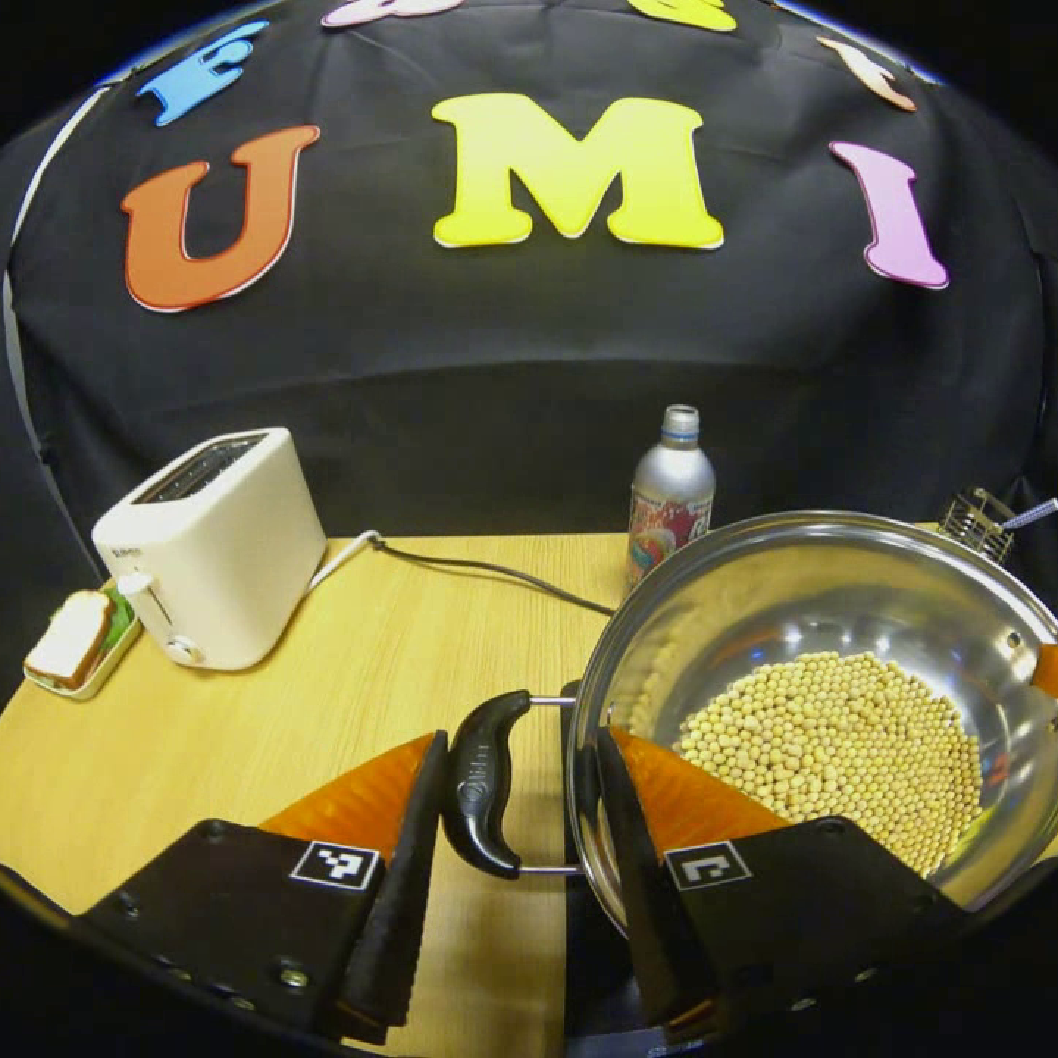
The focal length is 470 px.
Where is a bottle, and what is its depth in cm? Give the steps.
Pixel: (667, 491)
Opposite edges: (630, 493), (712, 499)
Size in pixels = √((712 − 630)² + (499 − 493)²) = 82 px
True size ≈ 5.7 cm
Distance from the camera = focal length × true size / size in pixels = 470 × 5.7 / 82 = 32.7 cm
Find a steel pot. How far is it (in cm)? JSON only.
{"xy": [833, 587], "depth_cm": 22.3}
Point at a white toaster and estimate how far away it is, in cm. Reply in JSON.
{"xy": [216, 544], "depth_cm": 27.6}
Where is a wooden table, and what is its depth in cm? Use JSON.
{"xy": [259, 733], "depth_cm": 26.5}
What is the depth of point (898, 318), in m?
0.43
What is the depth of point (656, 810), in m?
0.09
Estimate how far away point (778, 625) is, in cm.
22.6
